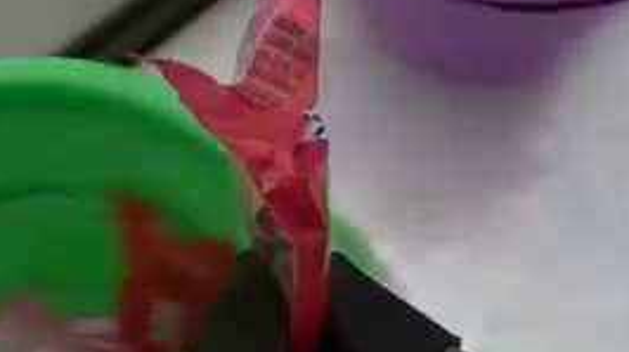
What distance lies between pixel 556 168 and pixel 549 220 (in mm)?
25

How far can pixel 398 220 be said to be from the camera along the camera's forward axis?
1.057 feet

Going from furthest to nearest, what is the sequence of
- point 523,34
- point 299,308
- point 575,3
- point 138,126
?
point 523,34, point 575,3, point 138,126, point 299,308

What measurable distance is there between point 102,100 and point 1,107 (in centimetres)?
2.6

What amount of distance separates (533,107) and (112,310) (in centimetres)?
20.5

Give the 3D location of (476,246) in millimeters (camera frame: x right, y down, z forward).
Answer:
(65, 29, 322)

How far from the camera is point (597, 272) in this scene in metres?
0.324

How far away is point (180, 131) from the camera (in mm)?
180

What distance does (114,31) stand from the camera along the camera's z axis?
0.329 m

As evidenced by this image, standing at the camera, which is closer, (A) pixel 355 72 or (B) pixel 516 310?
(B) pixel 516 310

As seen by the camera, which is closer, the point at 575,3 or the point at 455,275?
the point at 575,3

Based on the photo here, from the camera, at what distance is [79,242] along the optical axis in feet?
0.775

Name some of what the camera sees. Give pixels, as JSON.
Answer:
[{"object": "red candy packet", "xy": [277, 114]}]

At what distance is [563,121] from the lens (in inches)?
13.85

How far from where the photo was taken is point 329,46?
0.352 meters

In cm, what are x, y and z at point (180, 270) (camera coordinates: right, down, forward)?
(-3.7, 2.6, 21.1)

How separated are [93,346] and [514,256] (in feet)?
0.561

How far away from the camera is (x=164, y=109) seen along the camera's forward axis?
0.178m
